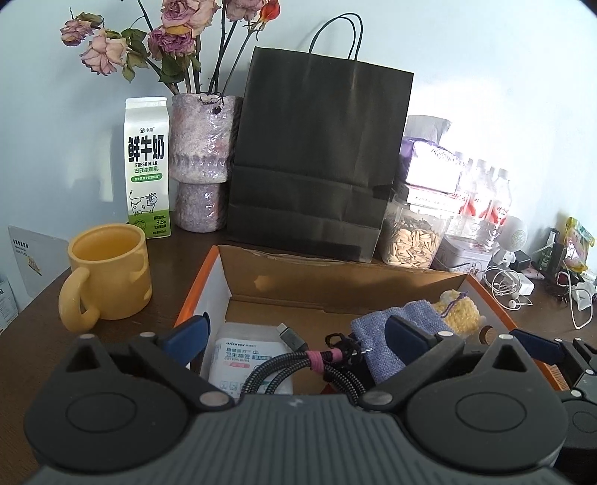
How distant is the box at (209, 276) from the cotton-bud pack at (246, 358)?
9.2 cm.
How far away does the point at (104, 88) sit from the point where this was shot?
45.5 cm.
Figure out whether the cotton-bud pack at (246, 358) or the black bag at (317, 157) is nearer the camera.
The cotton-bud pack.
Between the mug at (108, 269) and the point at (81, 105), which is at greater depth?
The point at (81, 105).
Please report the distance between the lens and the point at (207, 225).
47.6 cm.
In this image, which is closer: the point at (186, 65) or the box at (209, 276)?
The box at (209, 276).
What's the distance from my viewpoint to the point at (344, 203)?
44.0 cm.
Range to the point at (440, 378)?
7.3 cm.
